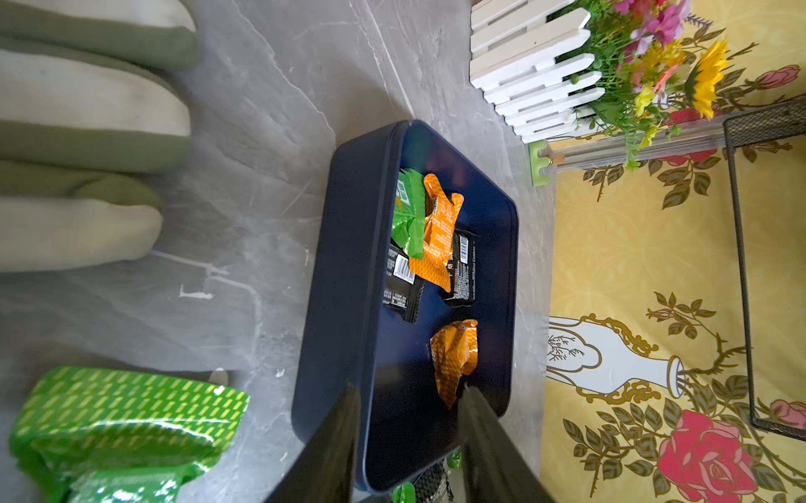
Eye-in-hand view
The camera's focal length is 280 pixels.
- Break down the path from the hand to the navy storage box seen at (345, 261) into its three gripper-frame parts. (in cm) Format: JSON Use signs: + is right and down and forward.
- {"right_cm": -3.3, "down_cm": -1.0, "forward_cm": 7.3}
